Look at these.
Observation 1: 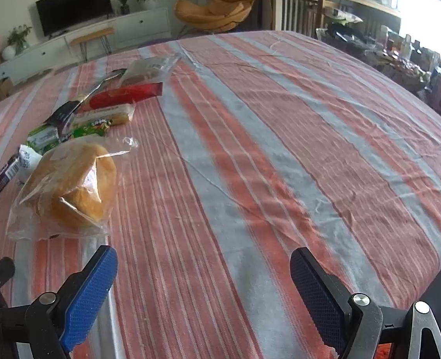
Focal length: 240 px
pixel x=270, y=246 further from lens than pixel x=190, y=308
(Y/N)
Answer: Y
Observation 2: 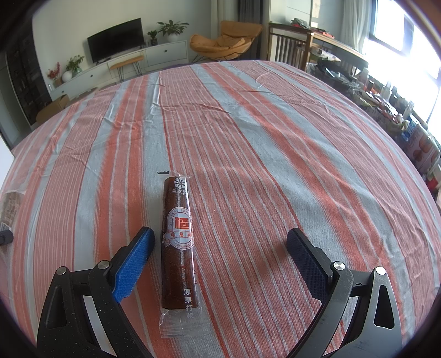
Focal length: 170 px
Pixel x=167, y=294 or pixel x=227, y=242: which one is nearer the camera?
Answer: pixel x=167, y=294
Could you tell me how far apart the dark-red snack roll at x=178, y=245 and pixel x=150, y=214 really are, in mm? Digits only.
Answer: 43
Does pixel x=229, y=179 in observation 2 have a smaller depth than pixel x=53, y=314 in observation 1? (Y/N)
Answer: N
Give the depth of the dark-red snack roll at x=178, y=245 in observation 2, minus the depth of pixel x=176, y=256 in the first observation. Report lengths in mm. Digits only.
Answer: -73
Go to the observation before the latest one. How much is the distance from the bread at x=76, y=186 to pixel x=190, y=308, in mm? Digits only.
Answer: 118
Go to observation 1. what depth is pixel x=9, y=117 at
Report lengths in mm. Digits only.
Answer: 351
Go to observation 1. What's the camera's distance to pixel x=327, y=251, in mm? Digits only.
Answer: 166
